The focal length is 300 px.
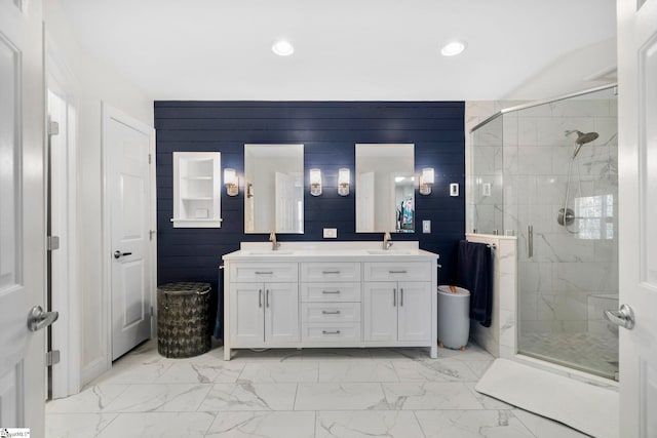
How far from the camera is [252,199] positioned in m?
3.02

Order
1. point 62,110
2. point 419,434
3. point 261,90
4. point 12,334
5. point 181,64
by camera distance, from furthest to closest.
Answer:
1. point 261,90
2. point 181,64
3. point 62,110
4. point 419,434
5. point 12,334

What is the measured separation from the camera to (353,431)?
167 cm

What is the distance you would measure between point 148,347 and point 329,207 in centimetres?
211

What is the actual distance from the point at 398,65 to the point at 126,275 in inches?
112

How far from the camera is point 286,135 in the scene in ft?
9.98

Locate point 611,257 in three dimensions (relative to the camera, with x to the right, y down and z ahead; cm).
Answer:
(210, 29, 225)

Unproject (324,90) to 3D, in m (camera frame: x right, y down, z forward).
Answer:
(-0.03, -1.19, 2.82)

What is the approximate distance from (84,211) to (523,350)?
3.49 metres

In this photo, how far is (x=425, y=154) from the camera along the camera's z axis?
3.07 meters

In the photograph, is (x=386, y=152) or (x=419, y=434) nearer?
(x=419, y=434)

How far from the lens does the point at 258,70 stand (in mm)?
2469

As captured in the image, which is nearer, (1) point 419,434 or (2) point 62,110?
(1) point 419,434

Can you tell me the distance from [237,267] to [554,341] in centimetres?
257

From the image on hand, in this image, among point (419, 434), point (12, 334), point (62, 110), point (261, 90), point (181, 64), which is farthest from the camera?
point (261, 90)

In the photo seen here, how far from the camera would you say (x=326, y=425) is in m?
1.73

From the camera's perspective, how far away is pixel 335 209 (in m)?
3.06

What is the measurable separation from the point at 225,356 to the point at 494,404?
1.99 m

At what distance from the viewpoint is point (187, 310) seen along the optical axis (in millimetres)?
2541

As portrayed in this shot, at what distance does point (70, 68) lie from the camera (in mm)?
1899

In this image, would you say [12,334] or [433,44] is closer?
[12,334]

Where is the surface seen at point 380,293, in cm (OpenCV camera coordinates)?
(43, 63, 254)

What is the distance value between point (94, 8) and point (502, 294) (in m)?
3.50
